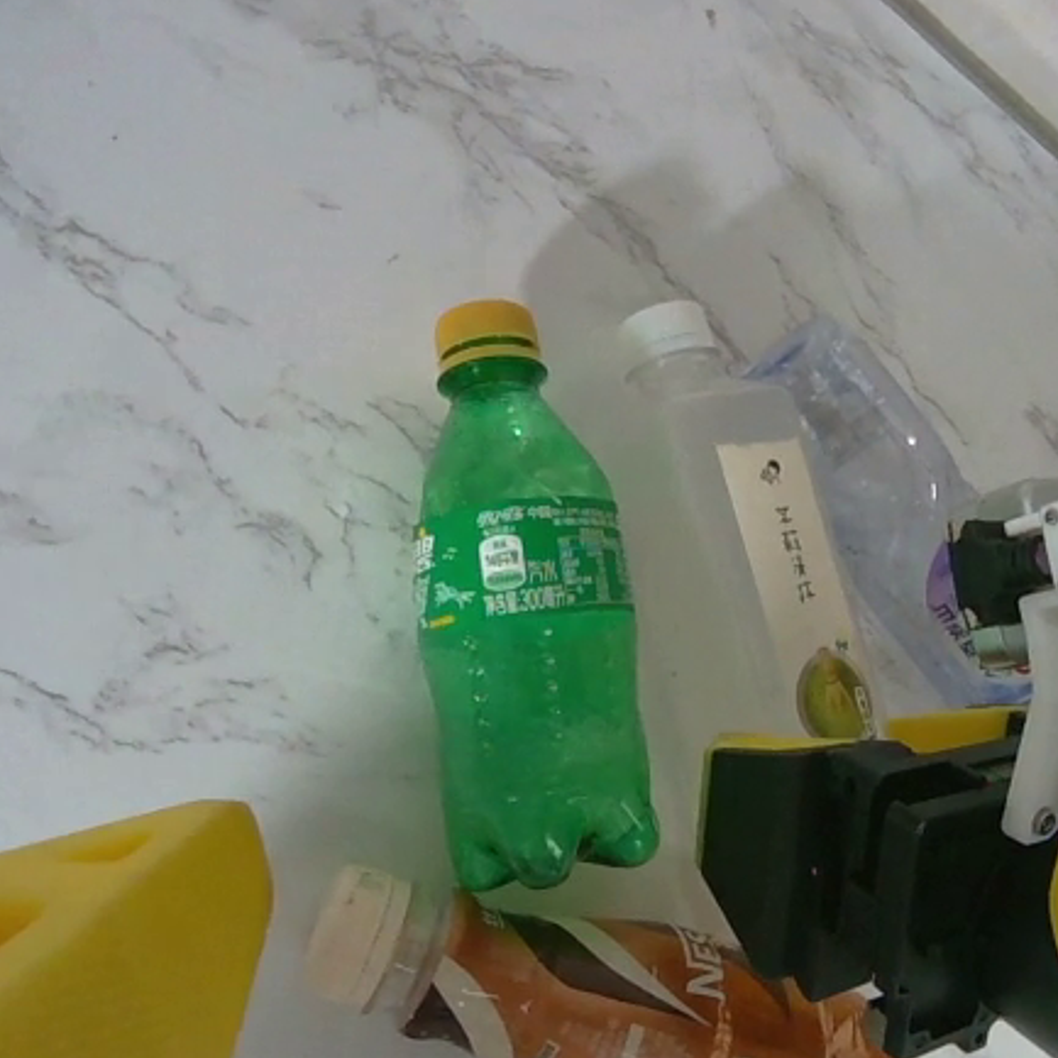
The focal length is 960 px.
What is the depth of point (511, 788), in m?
0.24
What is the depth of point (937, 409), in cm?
42.4
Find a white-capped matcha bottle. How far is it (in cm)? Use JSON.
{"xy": [736, 575], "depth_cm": 28.6}
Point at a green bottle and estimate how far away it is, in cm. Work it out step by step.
Location: (516, 636)
Endpoints: (480, 299), (562, 879)
Apparent size = sqrt((562 - 480)**2 + (879 - 299)**2) = 586 px
Actual size ~ 16.0 cm
Distance from the camera = focal length * actual size / apparent size = 960 * 16.0 / 586 = 26.2 cm
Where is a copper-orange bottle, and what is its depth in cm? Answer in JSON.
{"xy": [656, 1039], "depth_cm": 24.4}
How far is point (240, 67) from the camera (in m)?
0.30
